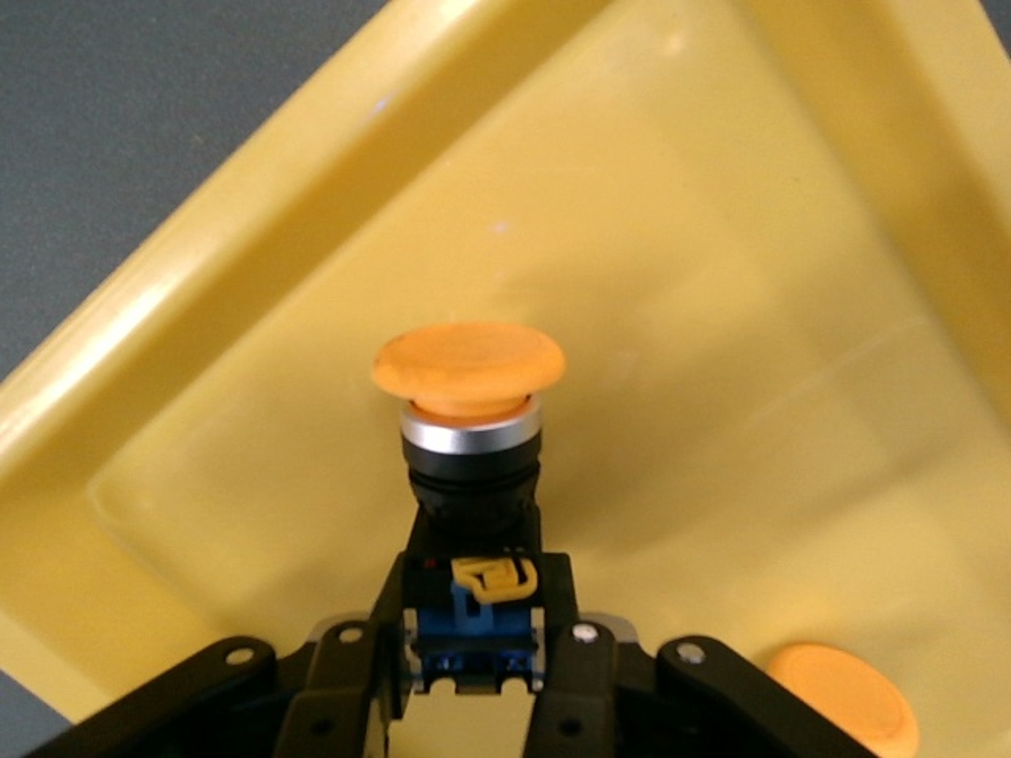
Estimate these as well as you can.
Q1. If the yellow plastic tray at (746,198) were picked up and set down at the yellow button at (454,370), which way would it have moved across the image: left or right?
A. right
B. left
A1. B. left

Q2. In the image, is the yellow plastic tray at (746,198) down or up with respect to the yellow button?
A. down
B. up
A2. B. up

